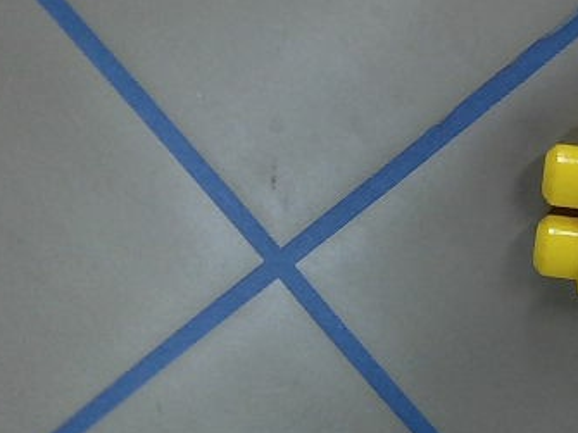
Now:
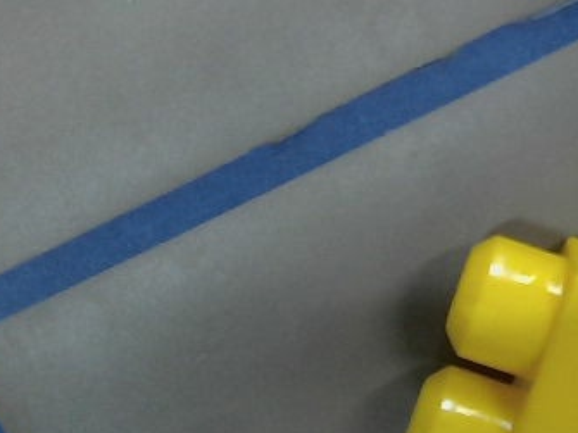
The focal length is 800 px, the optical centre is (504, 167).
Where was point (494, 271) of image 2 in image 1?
[560, 160]
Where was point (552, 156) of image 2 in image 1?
[575, 100]
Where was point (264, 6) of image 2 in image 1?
[417, 58]
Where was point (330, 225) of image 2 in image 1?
[472, 160]
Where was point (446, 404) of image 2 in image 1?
[551, 231]
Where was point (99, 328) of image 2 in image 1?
[367, 239]
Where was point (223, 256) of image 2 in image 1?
[422, 188]
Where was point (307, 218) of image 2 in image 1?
[460, 159]
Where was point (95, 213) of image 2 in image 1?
[354, 180]
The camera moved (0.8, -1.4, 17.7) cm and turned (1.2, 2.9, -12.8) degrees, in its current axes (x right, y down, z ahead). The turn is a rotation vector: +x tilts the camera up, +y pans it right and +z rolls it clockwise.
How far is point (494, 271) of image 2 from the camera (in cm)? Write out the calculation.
Same point in image 1: (560, 160)
Lens distortion: small
With the camera's turn undone = (560, 160) rotated by (-1.2, -2.9, 12.8) degrees = (518, 185)
Parallax in y = 185 - 271 = -86 px
Pixels from centre = 185 - 167 = 18 px
Depth = (focal length * move down - pixels from centre * move ahead) / parallax = (800 * (-1.4) - 18 * 17.7) / (-86) = (-1120 - 318.6) / (-86) = -1438.6 / (-86) = 16.7 cm
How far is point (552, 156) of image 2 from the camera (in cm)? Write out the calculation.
Same point in image 1: (575, 100)
Lens distortion: small
With the camera's turn undone = (575, 100) rotated by (-1.2, -2.9, 12.8) degrees = (546, 130)
Parallax in y = 130 - 156 = -26 px
Pixels from centre = 130 - 167 = -37 px
Depth = (focal length * move down - pixels from centre * move ahead) / parallax = (800 * (-1.4) - (-37) * 17.7) / (-26) = (-1120 - (-654.9)) / (-26) = -465.1 / (-26) = 17.9 cm
